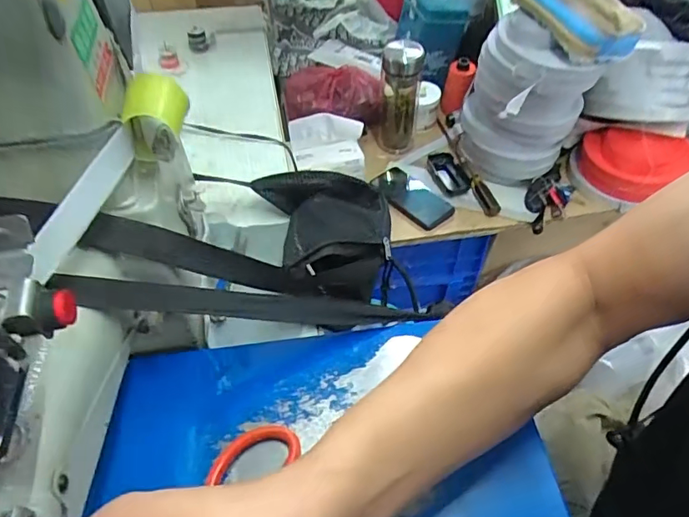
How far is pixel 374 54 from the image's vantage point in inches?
48.30

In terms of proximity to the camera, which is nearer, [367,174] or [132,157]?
[132,157]

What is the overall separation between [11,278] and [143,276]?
0.485 feet

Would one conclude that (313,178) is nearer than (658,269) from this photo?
No

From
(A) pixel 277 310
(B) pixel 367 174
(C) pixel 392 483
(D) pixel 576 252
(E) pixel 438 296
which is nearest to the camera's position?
(C) pixel 392 483

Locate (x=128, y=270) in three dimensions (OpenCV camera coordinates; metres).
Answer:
(-0.152, 0.009, 0.361)

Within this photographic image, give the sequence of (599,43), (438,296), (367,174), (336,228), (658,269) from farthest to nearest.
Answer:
(438,296) → (367,174) → (599,43) → (336,228) → (658,269)

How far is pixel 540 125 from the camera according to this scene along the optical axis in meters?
0.898

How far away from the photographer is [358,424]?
273 millimetres

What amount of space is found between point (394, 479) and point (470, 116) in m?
0.842

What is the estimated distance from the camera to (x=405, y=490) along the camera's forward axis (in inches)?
10.80

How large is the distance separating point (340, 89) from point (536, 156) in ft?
1.344

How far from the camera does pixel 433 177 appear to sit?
3.320 feet

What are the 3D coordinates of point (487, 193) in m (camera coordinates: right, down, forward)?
(0.263, -0.119, 0.944)

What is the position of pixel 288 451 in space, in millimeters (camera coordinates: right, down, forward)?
(-42, 143, 379)

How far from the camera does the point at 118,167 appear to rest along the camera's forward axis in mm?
344

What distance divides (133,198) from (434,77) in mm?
894

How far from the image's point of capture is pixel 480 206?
0.968 m

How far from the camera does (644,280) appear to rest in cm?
30.4

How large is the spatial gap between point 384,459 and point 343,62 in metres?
1.089

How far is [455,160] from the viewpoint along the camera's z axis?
1.018 m

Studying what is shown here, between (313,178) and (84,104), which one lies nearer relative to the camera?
(84,104)
